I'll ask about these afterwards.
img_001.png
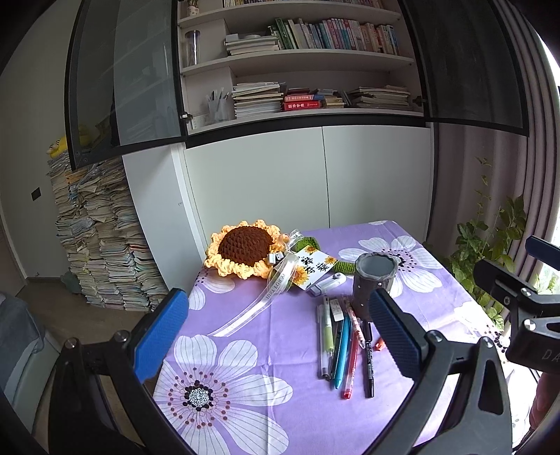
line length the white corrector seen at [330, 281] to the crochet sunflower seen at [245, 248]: 19.7 cm.
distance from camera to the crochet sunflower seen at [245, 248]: 47.0 cm.
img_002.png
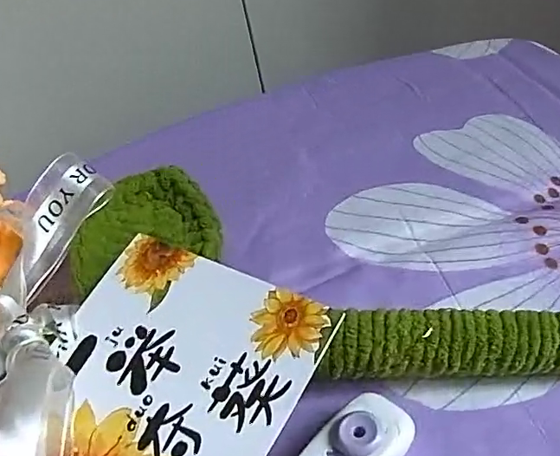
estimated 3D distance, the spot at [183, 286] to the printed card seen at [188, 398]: 4.2 cm.
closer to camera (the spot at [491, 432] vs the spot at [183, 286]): The spot at [491, 432].
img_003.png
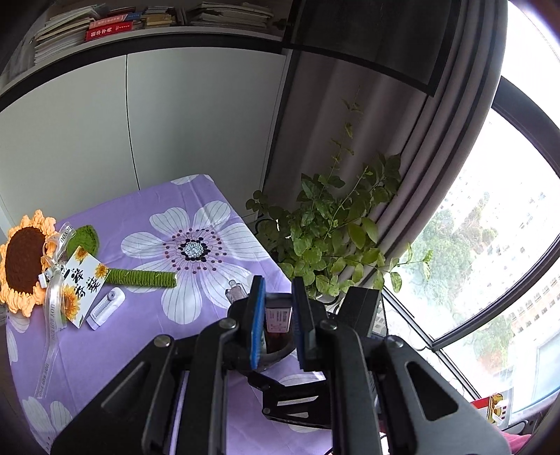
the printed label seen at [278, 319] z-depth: 11.6 cm.
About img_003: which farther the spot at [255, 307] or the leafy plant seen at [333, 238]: The leafy plant seen at [333, 238].
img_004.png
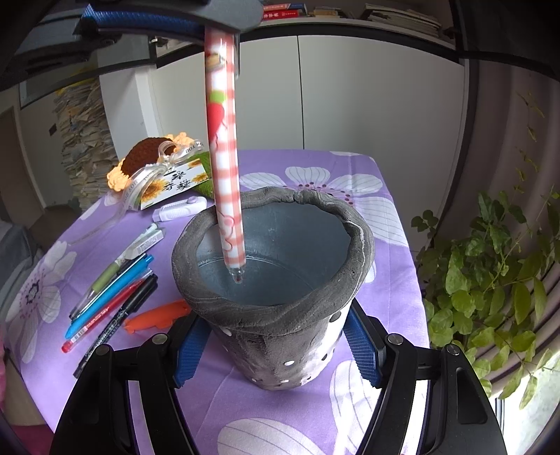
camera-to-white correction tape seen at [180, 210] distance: 26.3 cm.
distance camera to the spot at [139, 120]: 57.1 cm.
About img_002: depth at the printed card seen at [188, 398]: 15.6 cm.
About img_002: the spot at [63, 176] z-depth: 21.0 cm.
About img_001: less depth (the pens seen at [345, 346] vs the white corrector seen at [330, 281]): The pens.
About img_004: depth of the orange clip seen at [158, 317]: 14.7 cm.
